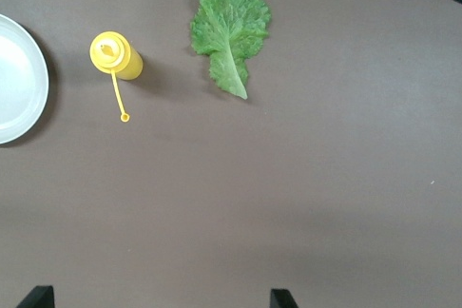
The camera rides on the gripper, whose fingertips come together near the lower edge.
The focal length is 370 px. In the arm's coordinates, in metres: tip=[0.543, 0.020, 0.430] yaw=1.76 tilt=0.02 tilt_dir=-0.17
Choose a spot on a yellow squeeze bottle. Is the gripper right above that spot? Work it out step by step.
Yellow squeeze bottle: pixel (114, 56)
Where the gripper would land: (182, 163)
Offset right in the image ~ -0.074 m
Offset up in the image ~ 0.146 m
Image right, in the arm's axes = (cos(yaw), sin(yaw)) = (cos(1.76), sin(1.76)) = (-0.188, 0.982)
Image up, in the arm's axes = (-sin(yaw), cos(yaw)) = (-0.982, -0.188)
Move = offset right * image right + offset up * image up = -0.074 * (-0.188, 0.982) + 0.146 * (-0.982, -0.188) = (-0.129, -0.100) m
Goal = tip + move = (0.543, 0.020) + (-0.129, -0.100) = (0.414, -0.080) m
Distance to move = sqrt((-0.129)**2 + (-0.100)**2) = 0.163 m
Lined up (within 0.02 m)? 0.163 >= 0.02, so no
